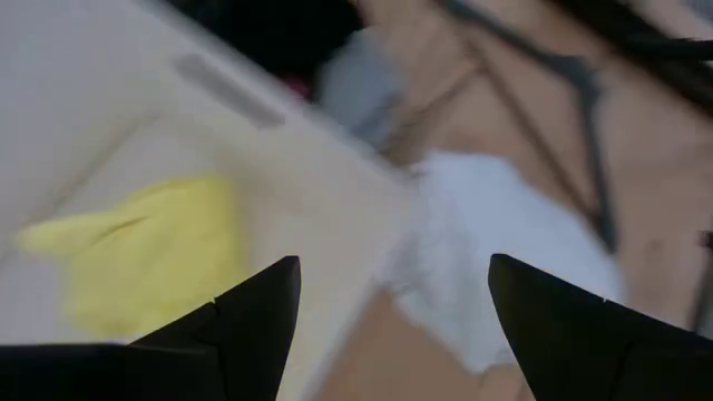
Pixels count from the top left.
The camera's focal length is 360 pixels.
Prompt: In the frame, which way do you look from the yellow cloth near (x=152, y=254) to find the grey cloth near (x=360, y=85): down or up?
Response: Up.

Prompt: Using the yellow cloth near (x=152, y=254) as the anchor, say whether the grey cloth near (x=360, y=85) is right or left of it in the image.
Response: Right.

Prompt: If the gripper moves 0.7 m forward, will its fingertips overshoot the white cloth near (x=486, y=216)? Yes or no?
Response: Yes.

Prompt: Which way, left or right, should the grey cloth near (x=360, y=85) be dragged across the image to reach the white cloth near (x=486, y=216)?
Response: Right.

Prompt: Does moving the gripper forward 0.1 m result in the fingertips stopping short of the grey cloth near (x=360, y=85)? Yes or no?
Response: Yes.

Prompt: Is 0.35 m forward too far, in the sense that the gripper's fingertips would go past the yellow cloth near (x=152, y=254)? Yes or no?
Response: Yes.

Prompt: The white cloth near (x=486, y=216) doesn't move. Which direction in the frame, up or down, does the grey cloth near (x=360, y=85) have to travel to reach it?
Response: Down.

